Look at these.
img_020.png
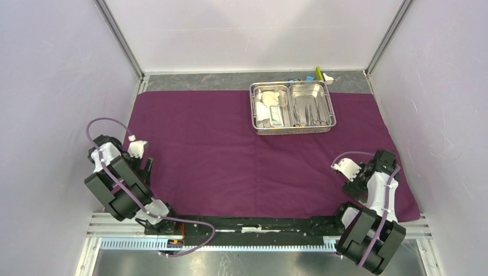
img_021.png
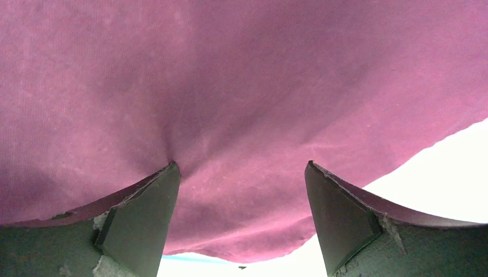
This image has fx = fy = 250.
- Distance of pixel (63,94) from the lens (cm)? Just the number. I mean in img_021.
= 10.0
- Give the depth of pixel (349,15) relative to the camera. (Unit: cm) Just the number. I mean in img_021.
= 10.8
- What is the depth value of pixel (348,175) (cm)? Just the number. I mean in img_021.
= 21.4
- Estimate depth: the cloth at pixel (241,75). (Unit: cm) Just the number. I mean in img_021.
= 11.7
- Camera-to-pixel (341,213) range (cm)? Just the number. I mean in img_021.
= 9.4
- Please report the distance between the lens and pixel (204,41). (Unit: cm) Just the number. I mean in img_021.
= 10.1
